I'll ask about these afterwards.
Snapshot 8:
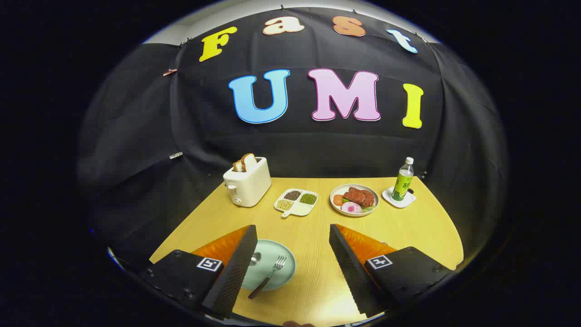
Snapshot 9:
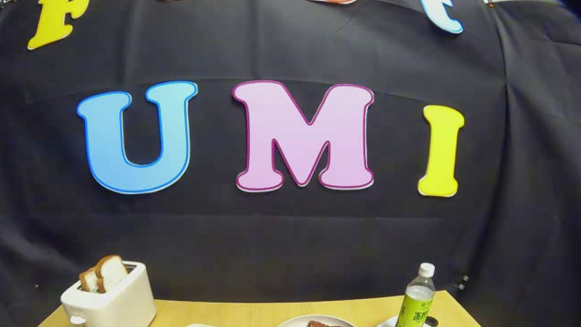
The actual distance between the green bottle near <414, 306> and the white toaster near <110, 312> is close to 23 in.
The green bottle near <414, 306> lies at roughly 18 in from the camera.
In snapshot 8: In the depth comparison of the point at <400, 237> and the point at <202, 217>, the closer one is the point at <400, 237>.
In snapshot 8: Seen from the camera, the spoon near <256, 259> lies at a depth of 13 in.
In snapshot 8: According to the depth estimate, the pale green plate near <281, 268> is 12 in from the camera.
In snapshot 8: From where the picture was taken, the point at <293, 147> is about 30 in away.
